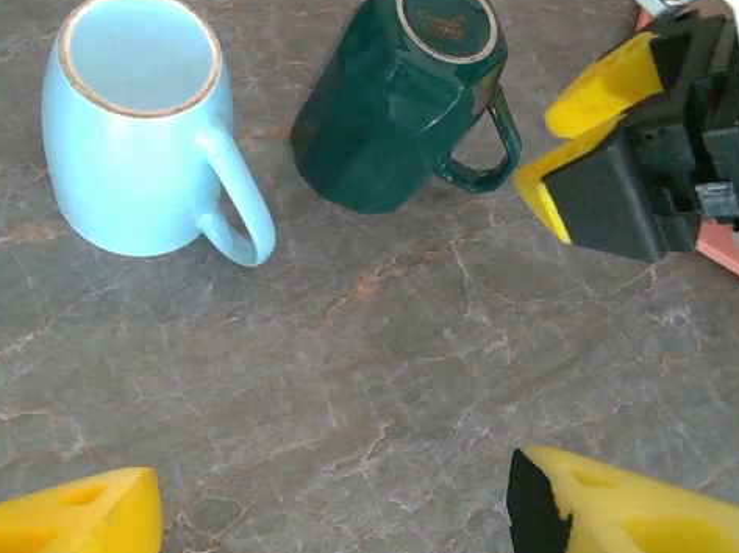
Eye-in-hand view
Within the frame, could more equal-width items be lined up side by side to the right of the mug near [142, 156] than to its left? Answer: yes
If you push the handle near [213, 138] sideways from its right side, as seen from the camera, does it move away from the gripper or toward the gripper? Answer: away from the gripper
Which side of centre would the handle appear on in a copy of this photo wrongly mirrored left-to-right once, right or left? Answer: right
